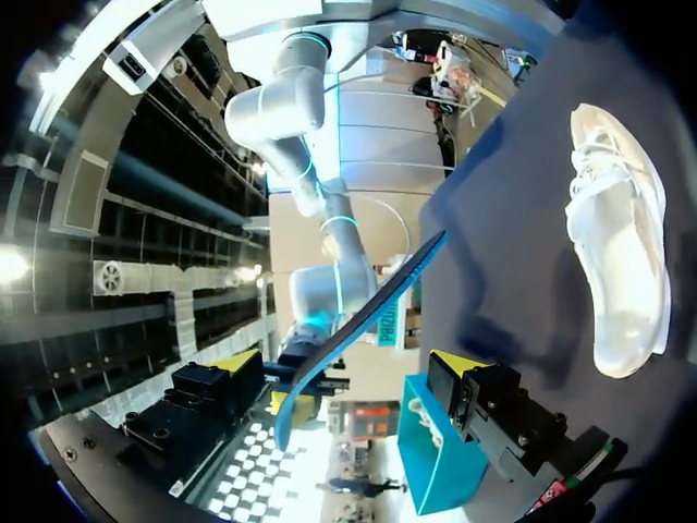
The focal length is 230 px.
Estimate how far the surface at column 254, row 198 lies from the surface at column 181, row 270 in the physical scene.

It's about 362 centimeters.

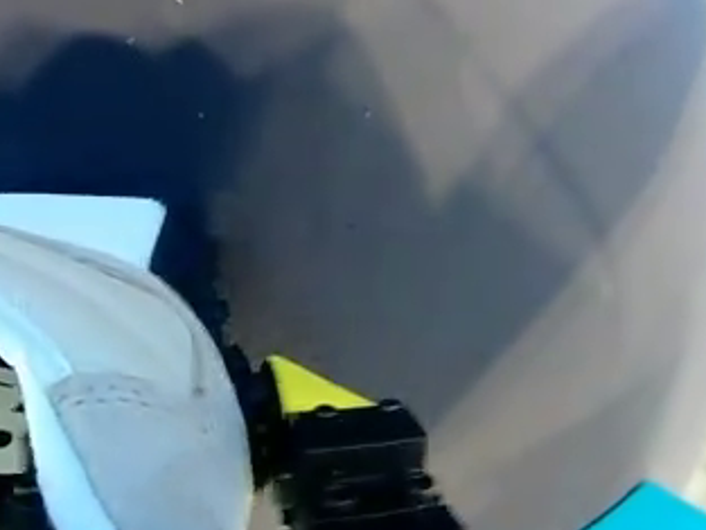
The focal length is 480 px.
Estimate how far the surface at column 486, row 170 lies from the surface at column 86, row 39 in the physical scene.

It's about 16 centimeters.

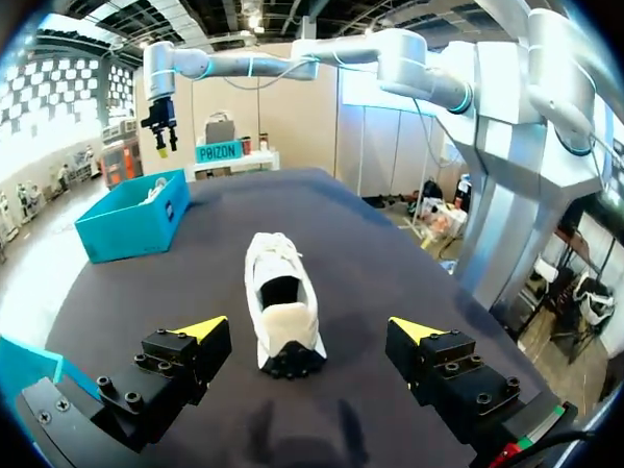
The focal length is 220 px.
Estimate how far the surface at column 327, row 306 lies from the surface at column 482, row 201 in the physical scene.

It's about 66 centimeters.

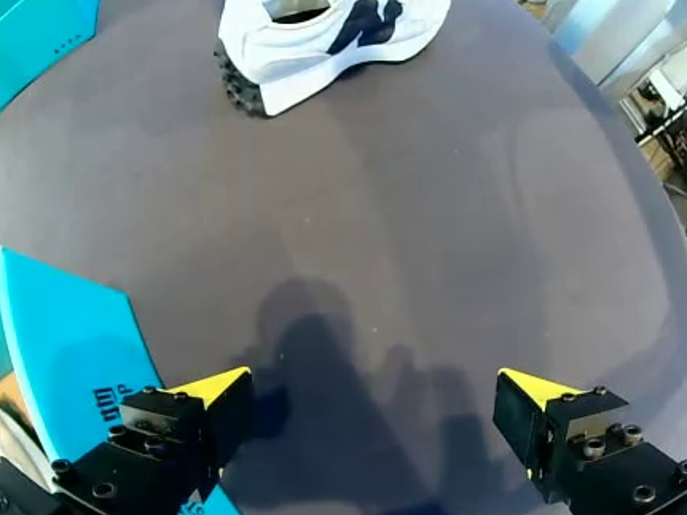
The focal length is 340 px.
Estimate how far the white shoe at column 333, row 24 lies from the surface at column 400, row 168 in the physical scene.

It's about 14 centimeters.

